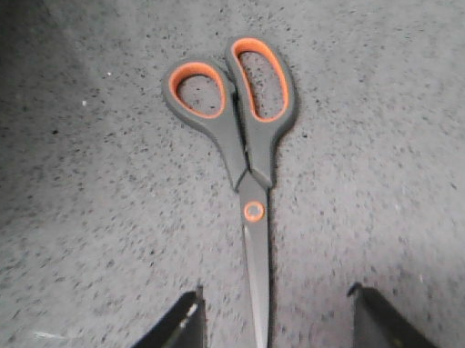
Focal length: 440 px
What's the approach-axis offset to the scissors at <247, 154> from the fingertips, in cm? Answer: 15.2 centimetres
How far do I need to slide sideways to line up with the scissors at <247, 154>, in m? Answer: left 0.018 metres
